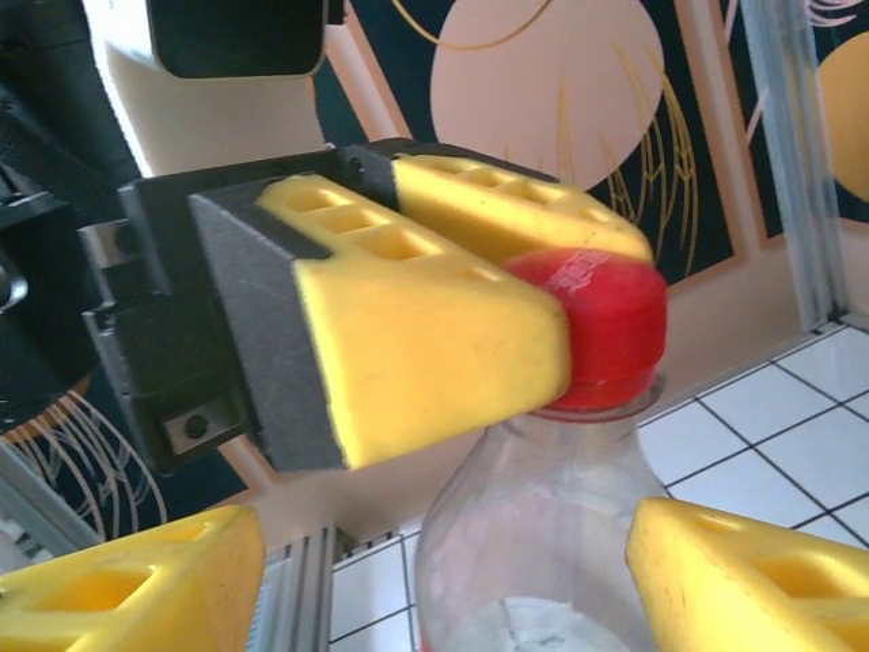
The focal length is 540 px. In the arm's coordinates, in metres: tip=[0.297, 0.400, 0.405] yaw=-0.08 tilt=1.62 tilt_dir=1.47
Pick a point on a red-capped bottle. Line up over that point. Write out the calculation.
Red-capped bottle: at (523, 569)
Where the gripper would land: (445, 529)
Offset right in the picture ≈ 0.009 m
Offset up in the picture ≈ 0.001 m
Picture right, in the arm's axes = (cos(yaw), sin(yaw)) = (cos(-0.08), sin(-0.08)) = (0.997, -0.080)
Picture up, in the arm's axes = (-sin(yaw), cos(yaw)) = (0.080, 0.997)
Move = offset right × picture right + offset up × picture up = 0.009 × (0.997, -0.080) + 0.001 × (0.080, 0.997) = (0.009, 0.000) m
Target = tip + move = (0.297, 0.400) + (0.009, 0.000) = (0.306, 0.400) m
Length of the move = √(0.009² + 0.000²) = 0.009 m
Lined up before the move (within 0.02 m)? 0.009 < 0.02, so yes
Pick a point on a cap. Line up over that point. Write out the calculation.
Cap: at (611, 295)
Where the gripper would land: (445, 529)
Offset right in the picture ≈ 0.039 m
Offset up in the picture ≈ 0.005 m
Picture right, in the arm's axes = (cos(yaw), sin(yaw)) = (cos(-0.08), sin(-0.08)) = (0.997, -0.080)
Picture up, in the arm's axes = (-sin(yaw), cos(yaw)) = (0.080, 0.997)
Move = offset right × picture right + offset up × picture up = 0.039 × (0.997, -0.080) + 0.005 × (0.080, 0.997) = (0.039, 0.002) m
Target = tip + move = (0.297, 0.400) + (0.039, 0.002) = (0.336, 0.402) m
Length of the move = √(0.039² + 0.002²) = 0.039 m
Lined up before the move (within 0.02 m)? 0.039 ≥ 0.02, so no
